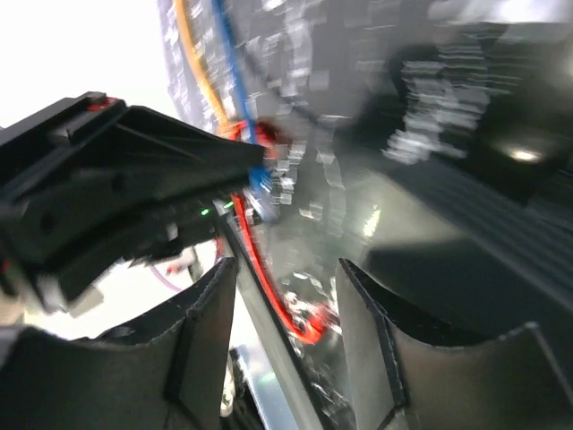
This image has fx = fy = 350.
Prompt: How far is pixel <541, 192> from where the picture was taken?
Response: About 9.5 centimetres

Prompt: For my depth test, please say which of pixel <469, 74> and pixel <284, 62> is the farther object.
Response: Pixel <284, 62>

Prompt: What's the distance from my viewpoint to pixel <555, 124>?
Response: About 8.7 centimetres

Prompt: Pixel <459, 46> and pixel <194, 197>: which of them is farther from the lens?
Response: Pixel <194, 197>

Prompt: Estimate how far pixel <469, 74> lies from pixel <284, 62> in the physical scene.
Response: About 12.8 centimetres

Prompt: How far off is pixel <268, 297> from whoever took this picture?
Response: About 42.1 centimetres

